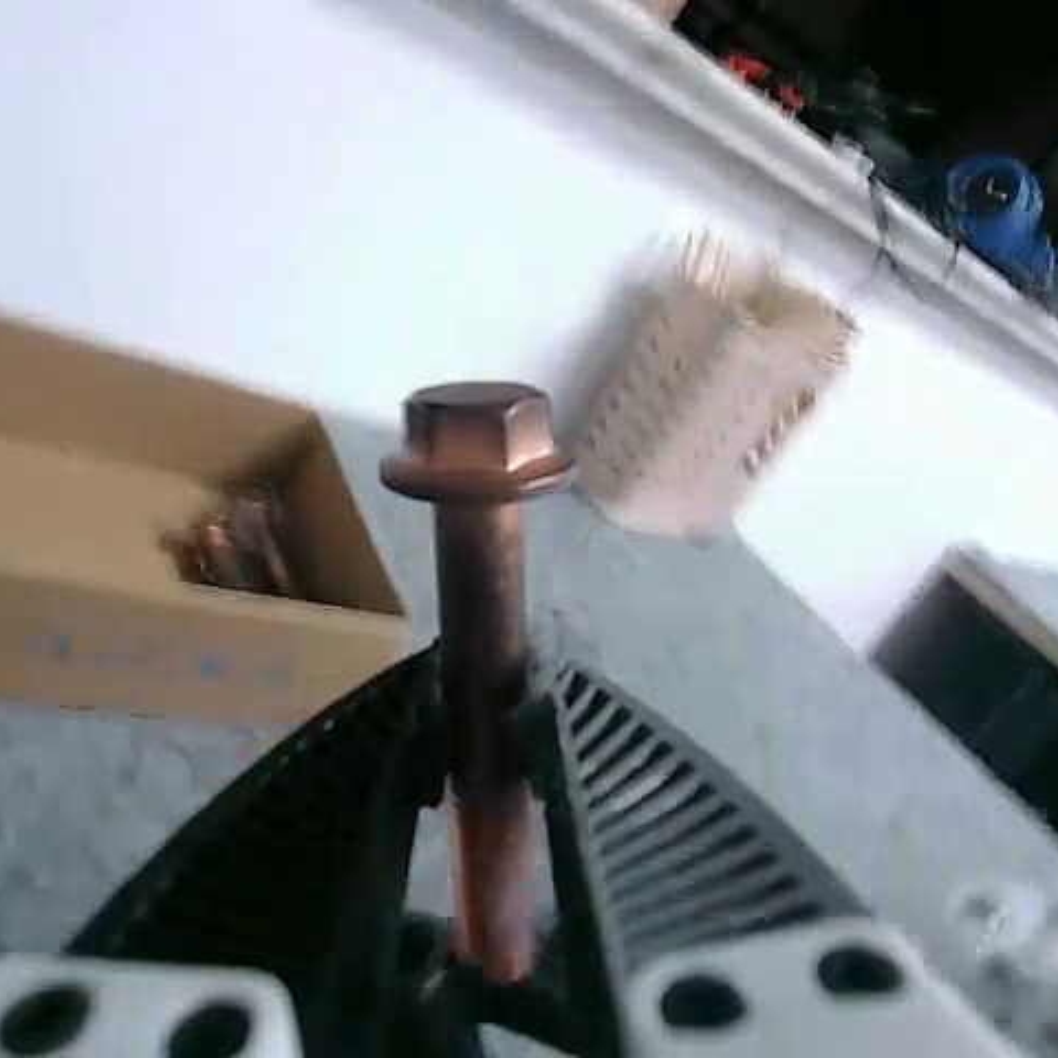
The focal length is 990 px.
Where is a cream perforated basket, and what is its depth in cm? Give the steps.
Pixel: (706, 408)
Edges: (627, 527), (782, 275)
Apparent size = sqrt((782 - 627)^2 + (527 - 275)^2) = 296 px
Physical size: about 17.8 cm
Distance from the camera = focal length * physical size / apparent size = 990 * 17.8 / 296 = 59.5 cm
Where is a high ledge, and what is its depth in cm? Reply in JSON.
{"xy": [805, 166], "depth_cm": 54.5}
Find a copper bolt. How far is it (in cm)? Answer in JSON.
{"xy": [481, 618], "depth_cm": 11.8}
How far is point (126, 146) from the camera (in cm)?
41.2
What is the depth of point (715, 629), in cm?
57.9
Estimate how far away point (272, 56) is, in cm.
41.6
